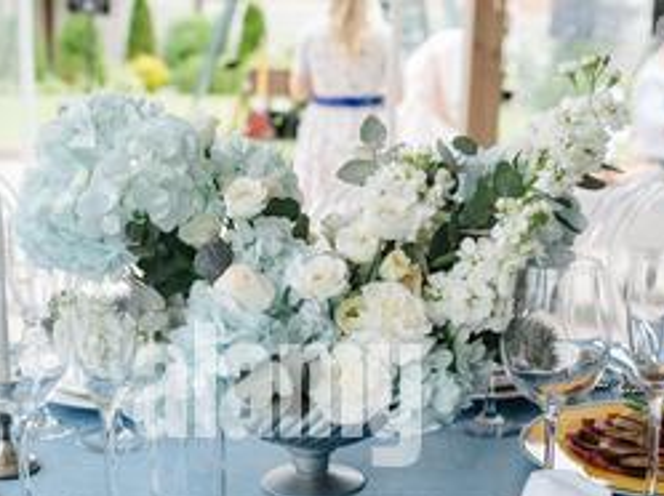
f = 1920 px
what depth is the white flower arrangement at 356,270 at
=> 5.2 feet.
